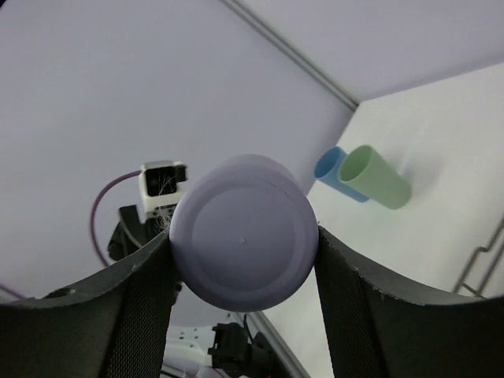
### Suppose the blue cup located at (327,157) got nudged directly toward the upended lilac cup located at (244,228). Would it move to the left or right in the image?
Left

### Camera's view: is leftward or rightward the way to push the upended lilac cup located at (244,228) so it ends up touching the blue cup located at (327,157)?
Rightward

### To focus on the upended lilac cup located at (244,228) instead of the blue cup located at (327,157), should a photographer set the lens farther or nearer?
Nearer

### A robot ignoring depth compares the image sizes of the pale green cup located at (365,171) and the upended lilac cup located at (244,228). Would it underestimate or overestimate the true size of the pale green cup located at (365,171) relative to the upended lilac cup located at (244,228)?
Underestimate

